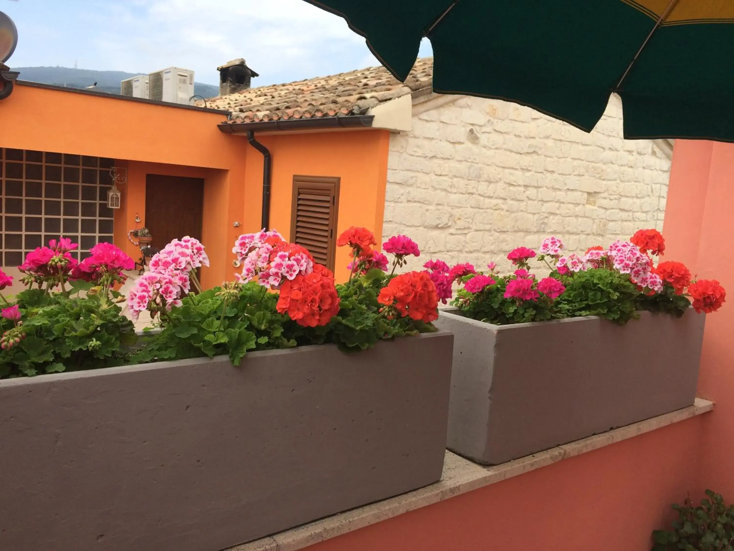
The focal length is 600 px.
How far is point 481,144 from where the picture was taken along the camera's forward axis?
6.24 m

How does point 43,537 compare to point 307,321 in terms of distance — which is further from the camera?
point 307,321

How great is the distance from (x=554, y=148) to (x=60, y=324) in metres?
6.37

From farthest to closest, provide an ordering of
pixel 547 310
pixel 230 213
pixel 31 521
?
pixel 230 213 > pixel 547 310 > pixel 31 521

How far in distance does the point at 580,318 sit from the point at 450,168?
3878mm

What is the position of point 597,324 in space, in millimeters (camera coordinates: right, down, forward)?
(923, 195, 2402)

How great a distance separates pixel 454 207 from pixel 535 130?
4.70 ft

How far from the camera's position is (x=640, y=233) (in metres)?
2.88

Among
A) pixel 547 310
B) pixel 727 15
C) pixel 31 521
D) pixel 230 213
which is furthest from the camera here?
pixel 230 213

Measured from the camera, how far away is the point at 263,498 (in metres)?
1.57

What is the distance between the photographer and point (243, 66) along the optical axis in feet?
40.2

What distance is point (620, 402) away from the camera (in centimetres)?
259

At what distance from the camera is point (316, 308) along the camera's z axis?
1.54 metres

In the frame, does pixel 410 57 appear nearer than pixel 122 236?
Yes

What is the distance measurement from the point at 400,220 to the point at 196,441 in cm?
457

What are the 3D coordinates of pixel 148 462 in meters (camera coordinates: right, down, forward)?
(-0.49, 0.42, 1.36)

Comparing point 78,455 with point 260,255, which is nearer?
point 78,455

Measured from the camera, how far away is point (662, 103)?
1700mm

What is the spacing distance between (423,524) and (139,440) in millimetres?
1006

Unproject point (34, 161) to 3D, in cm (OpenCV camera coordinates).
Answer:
(-452, -155, 816)

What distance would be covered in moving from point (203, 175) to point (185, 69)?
2.97 meters

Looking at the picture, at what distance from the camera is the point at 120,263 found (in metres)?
1.54

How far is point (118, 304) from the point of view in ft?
5.19
